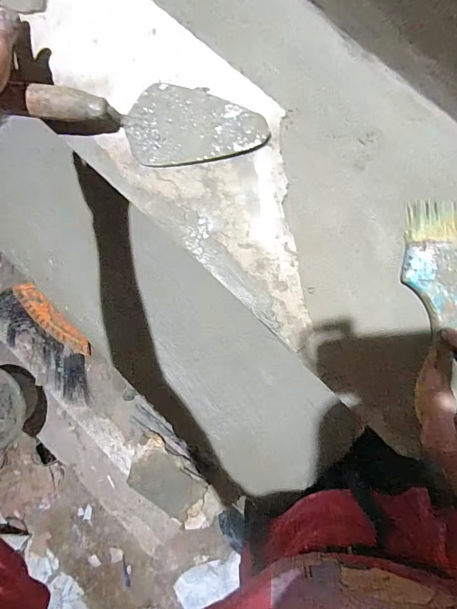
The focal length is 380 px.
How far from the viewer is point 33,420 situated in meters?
1.25

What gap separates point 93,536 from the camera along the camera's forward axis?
1532mm

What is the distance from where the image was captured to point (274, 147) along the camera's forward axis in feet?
1.32

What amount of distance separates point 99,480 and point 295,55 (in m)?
1.30

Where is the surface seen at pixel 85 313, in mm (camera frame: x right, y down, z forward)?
(-270, 16, 720)

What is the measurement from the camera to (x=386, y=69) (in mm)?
382

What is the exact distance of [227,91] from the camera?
40.5cm

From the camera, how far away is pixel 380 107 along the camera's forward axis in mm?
387

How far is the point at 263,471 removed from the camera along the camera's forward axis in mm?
670

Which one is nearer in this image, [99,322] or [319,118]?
[319,118]

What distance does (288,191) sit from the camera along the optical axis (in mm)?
401

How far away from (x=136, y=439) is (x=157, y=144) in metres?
0.74

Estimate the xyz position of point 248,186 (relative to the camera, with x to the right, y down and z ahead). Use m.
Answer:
(0.022, -0.126, 0.408)

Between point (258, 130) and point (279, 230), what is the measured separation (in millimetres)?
103

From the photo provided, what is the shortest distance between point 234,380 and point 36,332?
0.59 m

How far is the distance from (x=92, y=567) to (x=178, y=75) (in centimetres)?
179.4

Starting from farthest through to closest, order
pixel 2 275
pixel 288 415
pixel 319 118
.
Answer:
pixel 2 275 > pixel 288 415 > pixel 319 118

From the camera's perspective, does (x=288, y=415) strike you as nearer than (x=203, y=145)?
No

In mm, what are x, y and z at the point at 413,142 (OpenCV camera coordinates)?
(184, -161, 379)

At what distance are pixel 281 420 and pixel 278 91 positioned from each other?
1.664ft

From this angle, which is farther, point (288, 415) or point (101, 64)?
point (288, 415)

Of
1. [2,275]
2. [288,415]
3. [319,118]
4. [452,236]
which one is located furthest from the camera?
[2,275]

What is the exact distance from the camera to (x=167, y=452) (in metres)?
0.91
